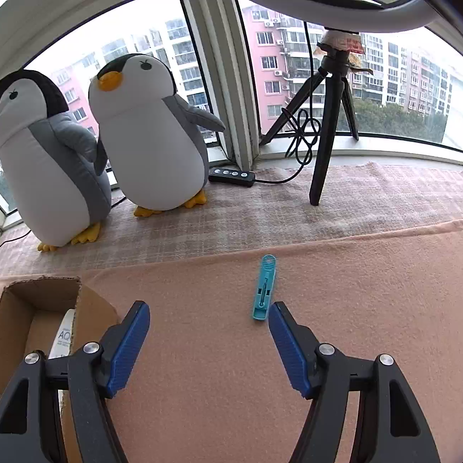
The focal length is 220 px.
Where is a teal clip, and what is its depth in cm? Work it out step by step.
Pixel: (264, 286)
Edges: (258, 320), (271, 255)
Size in the image = sqrt((271 - 258)^2 + (320 - 255)^2) = 66 px
Physical size ≈ 5.7 cm
Depth = focal length * physical size / size in the image = 220 * 5.7 / 66 = 19.0 cm
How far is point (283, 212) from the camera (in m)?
0.26
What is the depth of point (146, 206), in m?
0.28
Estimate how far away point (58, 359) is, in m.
0.07
